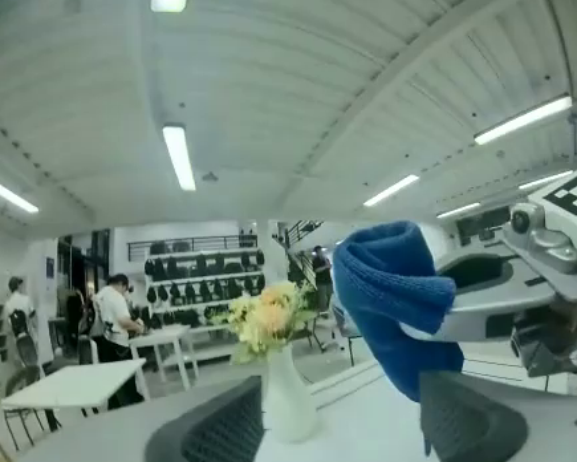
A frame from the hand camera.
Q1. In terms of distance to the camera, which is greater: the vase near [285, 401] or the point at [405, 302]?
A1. the vase near [285, 401]

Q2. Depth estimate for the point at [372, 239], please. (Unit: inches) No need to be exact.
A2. around 4 in

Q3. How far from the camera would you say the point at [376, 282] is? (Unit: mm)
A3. around 95 mm

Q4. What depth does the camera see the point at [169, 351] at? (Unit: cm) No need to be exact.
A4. around 296 cm

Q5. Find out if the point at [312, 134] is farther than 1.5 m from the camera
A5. yes

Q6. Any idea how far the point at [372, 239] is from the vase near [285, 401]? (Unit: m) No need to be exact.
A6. around 0.35 m

